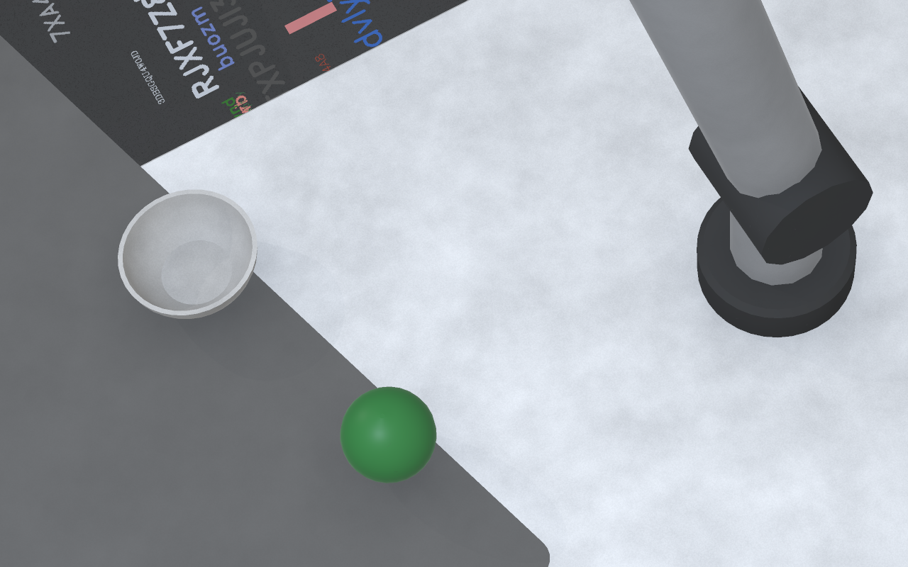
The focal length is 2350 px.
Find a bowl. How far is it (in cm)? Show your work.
Position in the image: (188, 254)
Opposite edges: (118, 254), (256, 254)
Span in pixels = 256 − 118 = 138 px
Real span ≈ 8.5 cm
Distance from the camera = focal length × real span / span in pixels = 2350 × 8.5 / 138 = 144.7 cm
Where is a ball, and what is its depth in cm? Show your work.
Position in the image: (388, 434)
Opposite edges: (375, 389), (401, 480)
Span in pixels = √((401 − 375)² + (480 − 389)²) = 95 px
Real span ≈ 5.5 cm
Distance from the camera = focal length × real span / span in pixels = 2350 × 5.5 / 95 = 136.1 cm
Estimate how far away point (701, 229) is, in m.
1.42
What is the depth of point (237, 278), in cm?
146.3
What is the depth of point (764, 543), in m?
1.36
